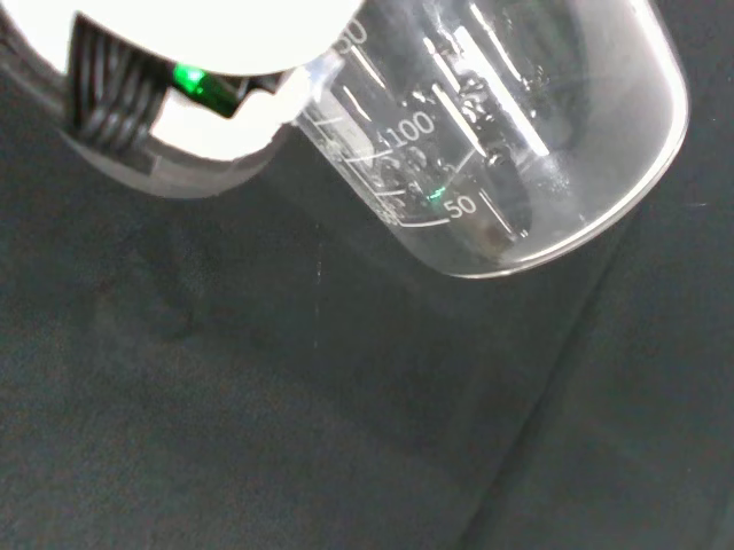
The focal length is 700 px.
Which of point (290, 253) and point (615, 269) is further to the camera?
point (615, 269)

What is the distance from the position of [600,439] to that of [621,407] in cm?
2.4

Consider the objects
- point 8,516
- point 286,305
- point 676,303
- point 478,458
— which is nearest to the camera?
point 8,516

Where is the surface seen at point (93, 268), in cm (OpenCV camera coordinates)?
(-10.0, -0.3, 25.5)

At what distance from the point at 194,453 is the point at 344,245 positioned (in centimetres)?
10.7

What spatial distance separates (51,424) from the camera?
0.257 metres

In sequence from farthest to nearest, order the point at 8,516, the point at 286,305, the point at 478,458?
the point at 478,458 → the point at 286,305 → the point at 8,516

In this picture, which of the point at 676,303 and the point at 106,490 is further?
the point at 676,303

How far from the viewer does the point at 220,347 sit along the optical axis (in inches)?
11.25

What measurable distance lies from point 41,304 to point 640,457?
36.3cm

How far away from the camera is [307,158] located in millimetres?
292

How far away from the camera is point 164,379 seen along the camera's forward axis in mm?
276

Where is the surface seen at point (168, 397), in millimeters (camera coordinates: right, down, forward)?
(-80, 48, 278)

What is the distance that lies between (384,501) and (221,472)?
3.49 inches

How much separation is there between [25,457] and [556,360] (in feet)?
0.875

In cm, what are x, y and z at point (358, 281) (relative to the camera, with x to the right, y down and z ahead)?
(-0.5, 0.2, 31.5)

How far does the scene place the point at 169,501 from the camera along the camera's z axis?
0.935 feet

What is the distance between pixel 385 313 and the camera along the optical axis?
326mm

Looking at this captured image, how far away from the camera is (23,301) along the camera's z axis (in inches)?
9.64

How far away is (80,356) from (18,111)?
8.8 cm

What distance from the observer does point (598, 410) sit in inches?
16.44

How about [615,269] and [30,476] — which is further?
[615,269]

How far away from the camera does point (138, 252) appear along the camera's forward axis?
0.262 metres
